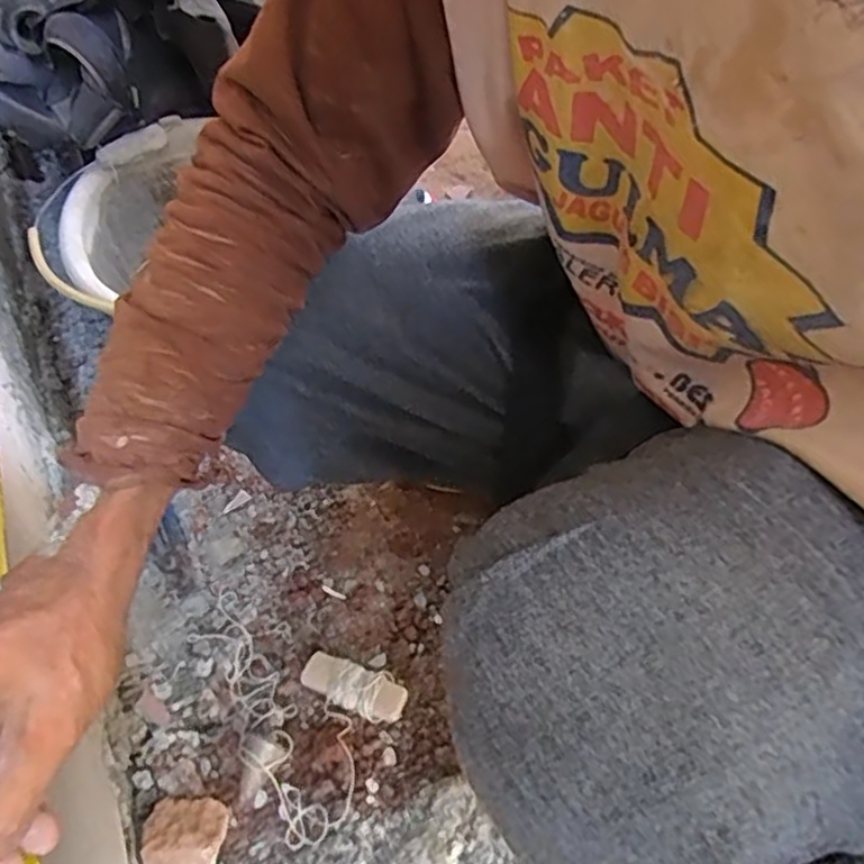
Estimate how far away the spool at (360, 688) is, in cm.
61.0
